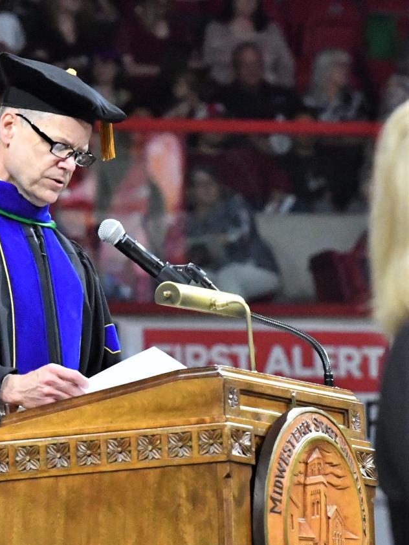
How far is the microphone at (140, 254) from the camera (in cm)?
662.5
